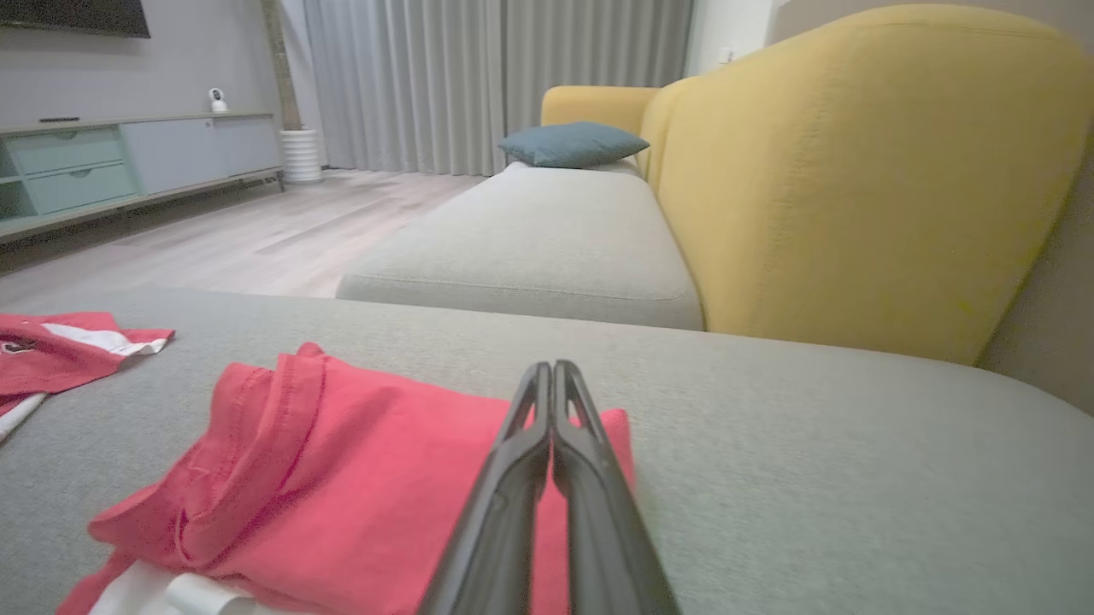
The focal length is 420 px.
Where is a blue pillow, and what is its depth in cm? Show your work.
Pixel: (583, 143)
Endpoints: (507, 153), (641, 138)
Span in the image = √((641 − 507)² + (153 − 138)²) = 135 px
Actual span ≈ 53.2 cm
Depth = focal length × actual span / span in the image = 420 × 53.2 / 135 = 165.5 cm
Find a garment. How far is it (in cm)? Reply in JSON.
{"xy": [302, 509], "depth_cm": 16.5}
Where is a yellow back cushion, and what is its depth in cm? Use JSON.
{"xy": [872, 155], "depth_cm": 40.1}
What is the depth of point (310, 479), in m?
0.17
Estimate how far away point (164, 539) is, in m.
0.16
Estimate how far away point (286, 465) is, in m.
0.17
